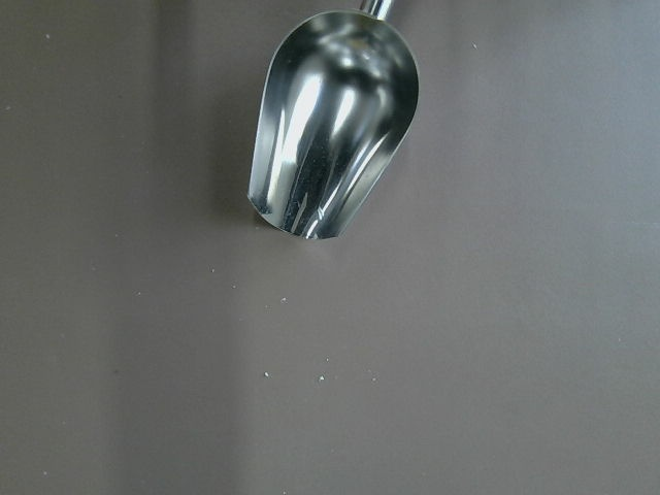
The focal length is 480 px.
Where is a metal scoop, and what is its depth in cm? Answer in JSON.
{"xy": [342, 87], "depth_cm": 31.2}
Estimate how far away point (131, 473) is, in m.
0.338
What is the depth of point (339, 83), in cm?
31.1
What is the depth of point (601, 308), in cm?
34.9
